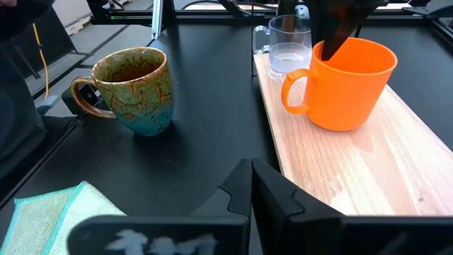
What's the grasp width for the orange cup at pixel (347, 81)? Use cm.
about 8.2 centimeters
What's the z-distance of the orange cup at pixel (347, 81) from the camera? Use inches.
about 9.1 inches
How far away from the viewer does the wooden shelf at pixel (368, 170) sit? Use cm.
about 25.3 centimeters
